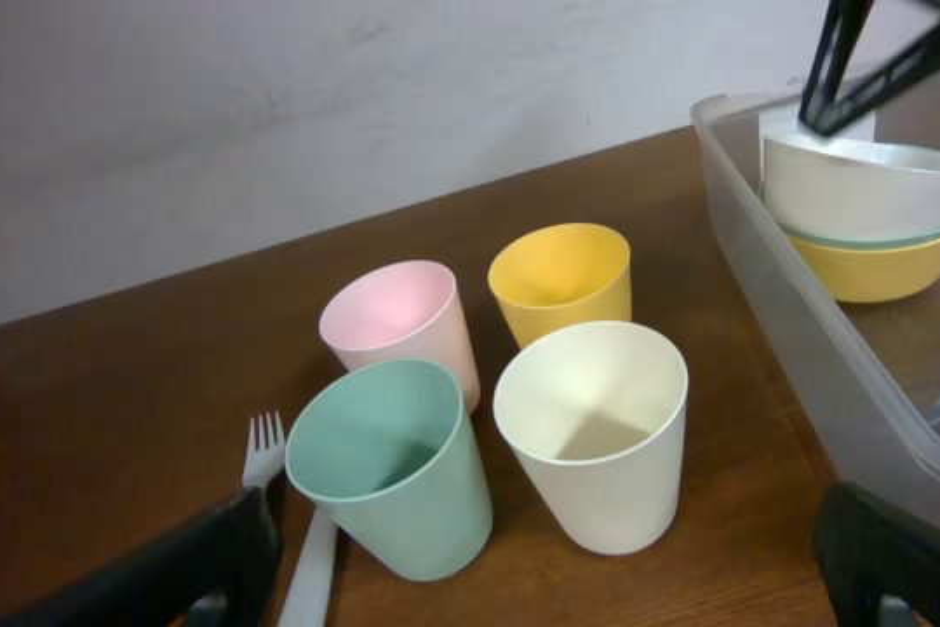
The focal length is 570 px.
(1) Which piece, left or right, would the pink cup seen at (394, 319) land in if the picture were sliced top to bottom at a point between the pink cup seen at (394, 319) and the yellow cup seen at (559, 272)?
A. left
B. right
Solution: A. left
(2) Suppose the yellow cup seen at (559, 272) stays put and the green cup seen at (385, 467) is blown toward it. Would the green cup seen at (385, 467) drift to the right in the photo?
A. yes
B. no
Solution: A. yes
